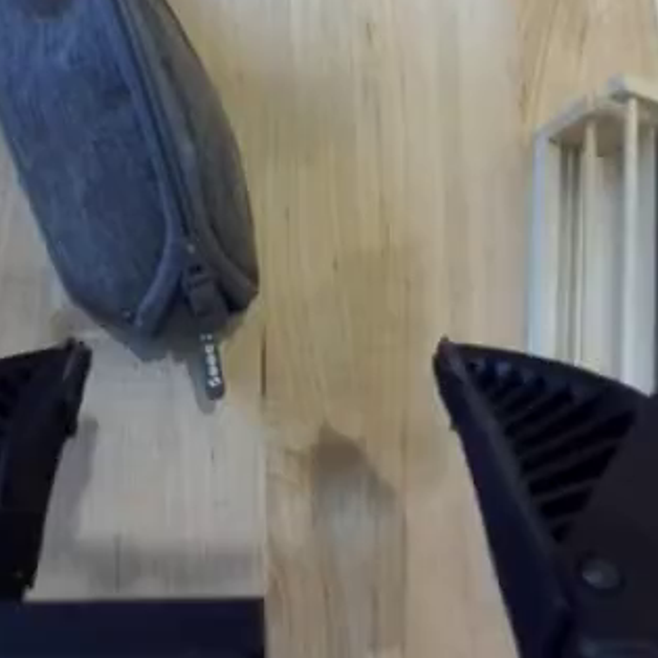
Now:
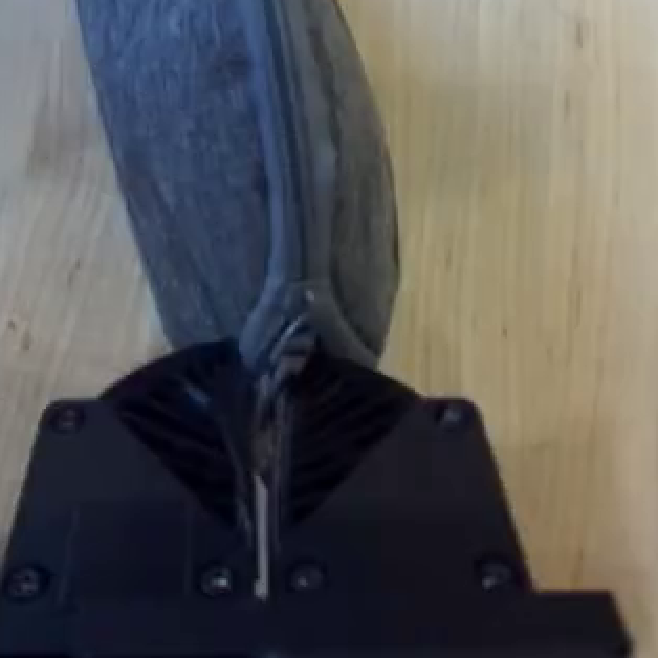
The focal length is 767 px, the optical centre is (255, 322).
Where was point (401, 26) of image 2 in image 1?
[230, 35]
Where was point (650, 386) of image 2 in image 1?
[445, 294]
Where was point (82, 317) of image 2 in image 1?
[4, 286]
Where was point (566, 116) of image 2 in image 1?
[364, 96]
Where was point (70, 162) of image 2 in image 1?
out of view
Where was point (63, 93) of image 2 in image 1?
out of view
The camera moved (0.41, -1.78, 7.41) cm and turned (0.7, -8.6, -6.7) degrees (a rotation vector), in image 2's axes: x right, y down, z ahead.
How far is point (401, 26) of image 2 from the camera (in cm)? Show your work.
In image 1: (230, 35)
Lens distortion: small
With the camera's turn undone = (230, 35) rotated by (-0.7, 8.6, 6.7) degrees = (379, 49)
Disparity in y = 49 − 26 = 23 px
Pixels from centre = 49 − 322 = -273 px
Depth = (focal length × move down − pixels from centre × move ahead) ÷ disparity = (767 × (-1.78) − (-273) × 7.41) ÷ 23 = (-1365.26 − (-2022.93)) ÷ 23 = 657.67 ÷ 23 = 28.6 cm
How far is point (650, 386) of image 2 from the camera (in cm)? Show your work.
In image 1: (445, 294)
Lens distortion: small
With the camera's turn undone = (445, 294) rotated by (-0.7, 8.6, 6.7) degrees = (574, 333)
Disparity in x = 574 − 650 = -76 px
Pixels from centre = 574 − 255 = 319 px
Depth = (focal length × move right − pixels from centre × move ahead) ÷ disparity = (767 × 0.41 − 319 × 7.41) ÷ (-76) = (314.47 − 2363.79) ÷ (-76) = -2049.32 ÷ (-76) = 27.0 cm
